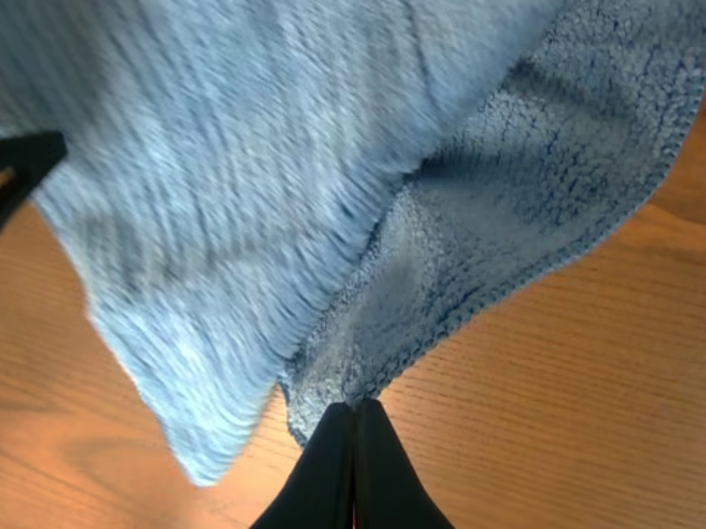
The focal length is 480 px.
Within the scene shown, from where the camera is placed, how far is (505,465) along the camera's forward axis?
226mm

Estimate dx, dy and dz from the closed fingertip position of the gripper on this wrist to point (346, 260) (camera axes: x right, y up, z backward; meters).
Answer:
(-0.002, 0.036, -0.092)

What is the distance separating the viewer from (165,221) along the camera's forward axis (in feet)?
0.664

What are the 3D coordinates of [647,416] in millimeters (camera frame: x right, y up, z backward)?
(122, -63, -198)

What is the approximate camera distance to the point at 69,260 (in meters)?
0.230

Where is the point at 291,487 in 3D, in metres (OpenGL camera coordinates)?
(-0.008, -0.028, -0.061)

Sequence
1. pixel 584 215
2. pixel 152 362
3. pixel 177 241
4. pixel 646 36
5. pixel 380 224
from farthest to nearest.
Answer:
pixel 152 362, pixel 177 241, pixel 380 224, pixel 584 215, pixel 646 36

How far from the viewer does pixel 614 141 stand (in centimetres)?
15.1

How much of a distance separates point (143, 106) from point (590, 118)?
161mm

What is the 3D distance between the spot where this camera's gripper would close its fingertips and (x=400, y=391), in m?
0.130

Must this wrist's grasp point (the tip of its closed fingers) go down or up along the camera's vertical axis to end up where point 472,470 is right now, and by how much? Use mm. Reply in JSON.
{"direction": "down", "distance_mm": 66}

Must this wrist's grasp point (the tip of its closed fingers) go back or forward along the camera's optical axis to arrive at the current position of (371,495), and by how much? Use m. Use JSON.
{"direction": "back", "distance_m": 0.036}

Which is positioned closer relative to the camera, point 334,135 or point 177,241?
point 334,135

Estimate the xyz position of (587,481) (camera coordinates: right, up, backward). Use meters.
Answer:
(0.108, -0.100, -0.220)

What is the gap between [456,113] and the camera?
0.161m

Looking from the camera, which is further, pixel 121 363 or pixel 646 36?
pixel 121 363

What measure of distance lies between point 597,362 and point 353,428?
0.151 meters

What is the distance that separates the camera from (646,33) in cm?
13.8

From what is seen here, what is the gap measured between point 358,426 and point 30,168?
0.157m

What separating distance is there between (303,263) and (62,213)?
113 mm

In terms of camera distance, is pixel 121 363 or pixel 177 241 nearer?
pixel 177 241

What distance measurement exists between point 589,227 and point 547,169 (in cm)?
2.4

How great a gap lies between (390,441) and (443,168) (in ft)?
0.375

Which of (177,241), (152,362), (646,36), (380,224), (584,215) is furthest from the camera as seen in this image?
(152,362)

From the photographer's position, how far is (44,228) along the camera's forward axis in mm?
225

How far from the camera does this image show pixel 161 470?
0.953 feet

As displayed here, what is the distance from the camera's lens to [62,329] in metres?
0.254
